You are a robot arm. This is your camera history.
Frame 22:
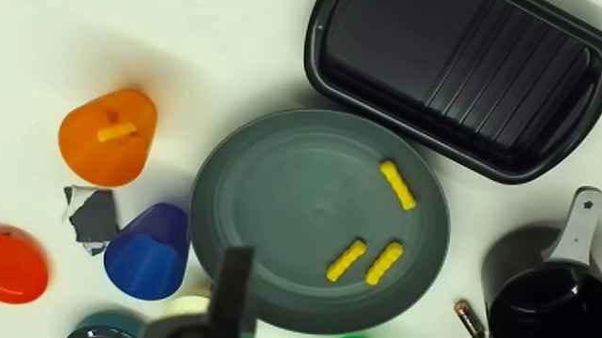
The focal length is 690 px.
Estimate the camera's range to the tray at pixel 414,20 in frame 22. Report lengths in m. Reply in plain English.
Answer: The depth is 0.579 m.
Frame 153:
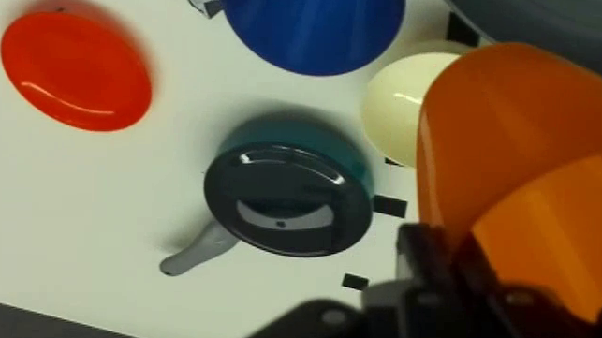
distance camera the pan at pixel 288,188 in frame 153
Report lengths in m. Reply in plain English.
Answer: Looks like 0.438 m.
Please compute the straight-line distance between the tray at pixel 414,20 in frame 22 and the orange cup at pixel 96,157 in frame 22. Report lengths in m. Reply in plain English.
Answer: My estimate is 0.290 m.
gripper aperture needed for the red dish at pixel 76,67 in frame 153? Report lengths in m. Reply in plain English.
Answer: It measures about 0.096 m.
